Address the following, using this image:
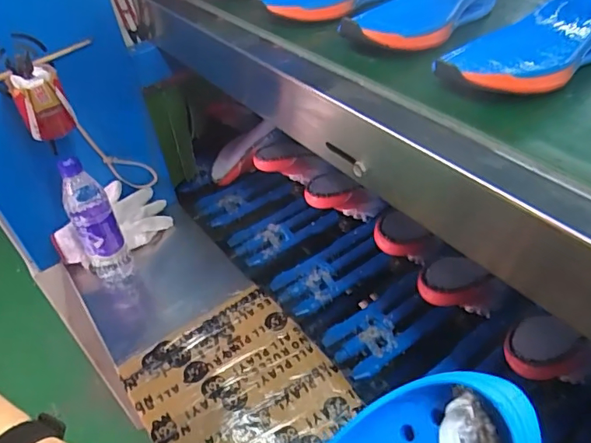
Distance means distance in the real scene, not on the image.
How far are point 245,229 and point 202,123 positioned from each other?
0.231 metres

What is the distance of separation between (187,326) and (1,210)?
1.214ft

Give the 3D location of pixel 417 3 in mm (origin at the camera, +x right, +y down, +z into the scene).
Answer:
(133, -239, 538)

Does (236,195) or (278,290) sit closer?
(278,290)

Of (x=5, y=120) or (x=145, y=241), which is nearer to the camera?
(x=5, y=120)

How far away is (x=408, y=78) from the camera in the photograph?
494 mm

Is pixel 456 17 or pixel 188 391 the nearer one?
pixel 456 17

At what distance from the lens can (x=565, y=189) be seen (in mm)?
335

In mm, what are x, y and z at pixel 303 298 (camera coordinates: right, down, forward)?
(13, 124, 809)

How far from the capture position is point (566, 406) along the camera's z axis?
0.651 m

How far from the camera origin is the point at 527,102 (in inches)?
16.94

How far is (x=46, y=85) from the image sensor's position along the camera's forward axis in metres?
0.650

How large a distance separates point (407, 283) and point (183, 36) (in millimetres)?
518

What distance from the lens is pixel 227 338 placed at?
724 millimetres

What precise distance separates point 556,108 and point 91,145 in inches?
26.00

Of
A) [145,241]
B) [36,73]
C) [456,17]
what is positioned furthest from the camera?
[145,241]

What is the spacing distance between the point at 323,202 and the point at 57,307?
526mm

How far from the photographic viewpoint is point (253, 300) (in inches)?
30.02

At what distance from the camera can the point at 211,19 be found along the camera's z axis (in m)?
0.662

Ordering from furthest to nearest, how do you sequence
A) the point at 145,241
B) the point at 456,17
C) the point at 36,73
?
1. the point at 145,241
2. the point at 36,73
3. the point at 456,17

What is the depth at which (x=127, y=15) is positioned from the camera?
768mm

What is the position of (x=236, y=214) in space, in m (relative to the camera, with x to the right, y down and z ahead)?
(-0.118, -0.015, 0.973)

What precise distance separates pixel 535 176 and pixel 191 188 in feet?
2.625
